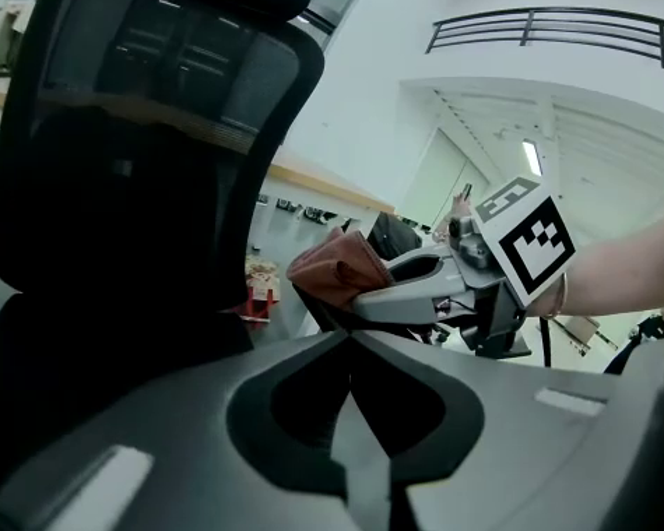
Along the optical axis, point x=168, y=102 is offset behind point x=467, y=273 by 5.3 cm.
Along the optical axis, point x=478, y=113 is offset behind point x=236, y=57 by 217.2 cm.
Along the optical axis, point x=425, y=229 is offset behind point x=378, y=245 by 315.9 cm.
The actual distance between point x=168, y=102 and the cloth at x=338, y=264 is close to 31.7 cm.
Measured in 3D, the distance from point x=478, y=113 to point x=467, y=273 is 397.2 cm.
The cloth at x=338, y=264 sits 18.9 cm from the camera.
The actual distance between point x=236, y=57 and point x=364, y=313 is close to 39.0 cm.
The z-distance from the camera to point x=364, y=313 is 19.2 cm.
